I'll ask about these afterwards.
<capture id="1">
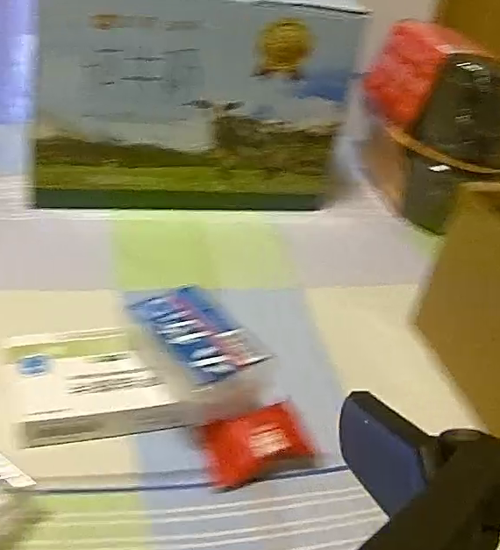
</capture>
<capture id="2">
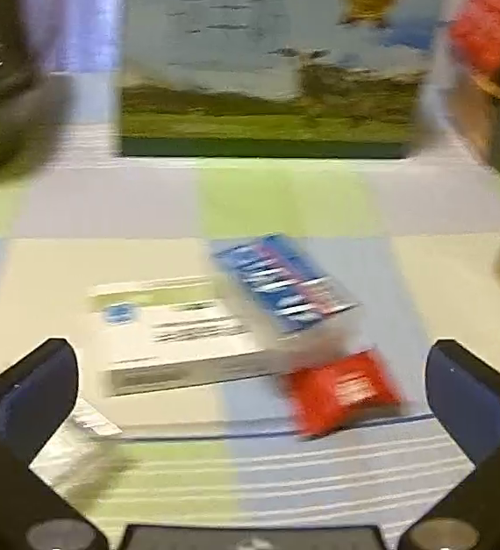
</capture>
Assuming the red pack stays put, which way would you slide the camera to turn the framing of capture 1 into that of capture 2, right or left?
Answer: Left.
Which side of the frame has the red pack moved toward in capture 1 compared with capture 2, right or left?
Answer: Left.
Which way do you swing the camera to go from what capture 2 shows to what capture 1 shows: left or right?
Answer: Right.
